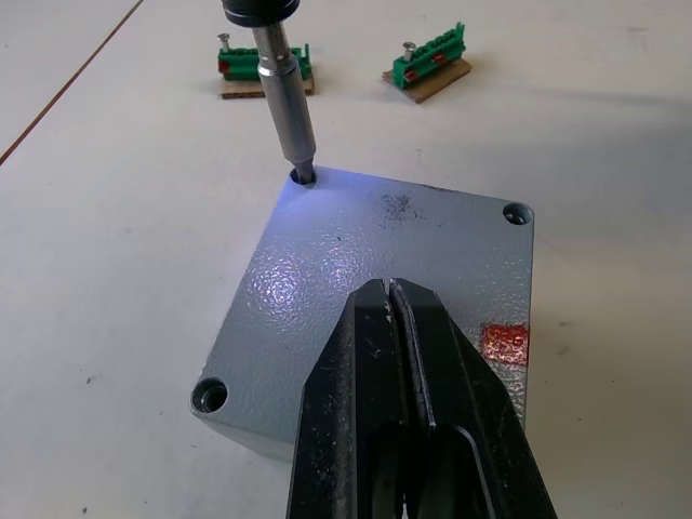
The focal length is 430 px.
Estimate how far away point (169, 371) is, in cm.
14.8
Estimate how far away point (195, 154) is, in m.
0.20
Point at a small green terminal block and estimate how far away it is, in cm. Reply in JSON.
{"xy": [422, 62], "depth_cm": 21.8}
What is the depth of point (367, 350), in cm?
7.2
